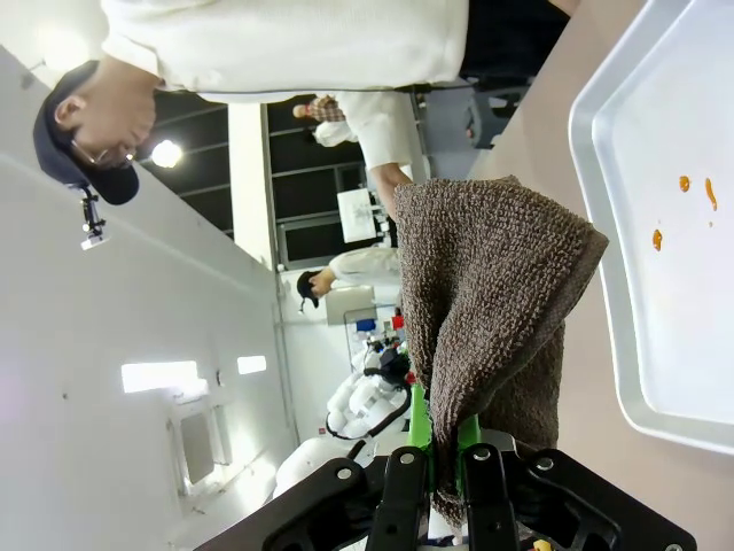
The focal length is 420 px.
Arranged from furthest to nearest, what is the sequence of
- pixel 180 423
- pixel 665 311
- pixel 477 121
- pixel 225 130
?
1. pixel 225 130
2. pixel 180 423
3. pixel 477 121
4. pixel 665 311

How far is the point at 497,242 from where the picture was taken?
0.349 feet

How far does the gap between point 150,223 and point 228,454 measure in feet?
6.664

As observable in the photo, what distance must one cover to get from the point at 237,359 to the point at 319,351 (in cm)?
150.6

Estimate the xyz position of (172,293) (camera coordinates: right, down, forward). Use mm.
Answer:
(-1408, 39, 2924)

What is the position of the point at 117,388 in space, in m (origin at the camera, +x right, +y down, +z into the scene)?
(-1.373, 0.568, 2.048)

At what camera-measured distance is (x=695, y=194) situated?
0.849ft

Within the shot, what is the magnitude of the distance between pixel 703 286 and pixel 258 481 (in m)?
4.227

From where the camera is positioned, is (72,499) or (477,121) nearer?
(72,499)

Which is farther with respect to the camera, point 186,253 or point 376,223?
point 376,223

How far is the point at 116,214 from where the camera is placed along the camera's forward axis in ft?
7.605

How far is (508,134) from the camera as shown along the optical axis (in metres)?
0.648

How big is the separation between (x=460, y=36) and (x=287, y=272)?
194.32 inches

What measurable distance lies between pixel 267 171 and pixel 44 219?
12.090 ft

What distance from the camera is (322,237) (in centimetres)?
537.0

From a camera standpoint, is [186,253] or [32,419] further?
[186,253]

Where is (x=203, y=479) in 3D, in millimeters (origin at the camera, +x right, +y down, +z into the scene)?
(-1181, 1436, 2776)

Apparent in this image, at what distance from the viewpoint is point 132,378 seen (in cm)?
222.3

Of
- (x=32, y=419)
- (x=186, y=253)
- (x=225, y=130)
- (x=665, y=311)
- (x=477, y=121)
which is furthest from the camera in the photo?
(x=225, y=130)

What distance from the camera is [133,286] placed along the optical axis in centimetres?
241.6

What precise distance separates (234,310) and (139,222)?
67.09 inches

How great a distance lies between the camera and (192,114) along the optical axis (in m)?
4.934

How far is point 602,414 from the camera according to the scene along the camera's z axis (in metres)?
0.458
